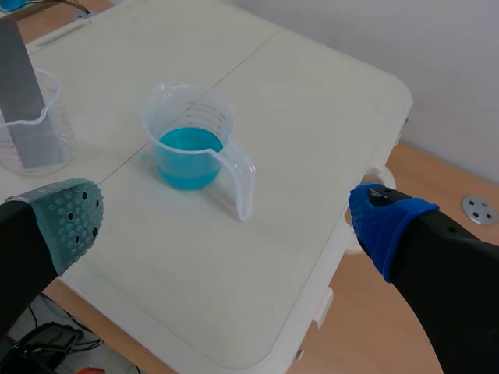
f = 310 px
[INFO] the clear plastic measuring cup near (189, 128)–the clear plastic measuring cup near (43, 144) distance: 15.9 centimeters.
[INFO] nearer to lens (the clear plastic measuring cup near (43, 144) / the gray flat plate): The clear plastic measuring cup.
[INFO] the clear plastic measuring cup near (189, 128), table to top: 8.4 centimeters.
